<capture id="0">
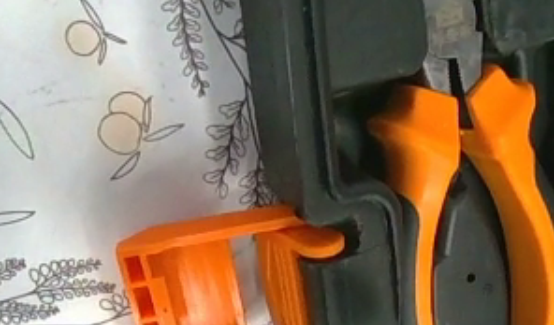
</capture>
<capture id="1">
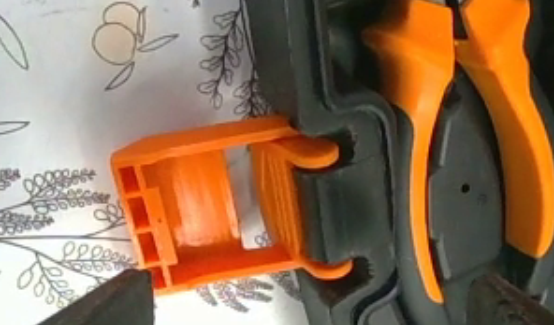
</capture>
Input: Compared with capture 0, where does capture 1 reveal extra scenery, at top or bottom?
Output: Bottom
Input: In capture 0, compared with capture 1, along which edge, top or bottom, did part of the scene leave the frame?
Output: Bottom
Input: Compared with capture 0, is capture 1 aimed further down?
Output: Yes
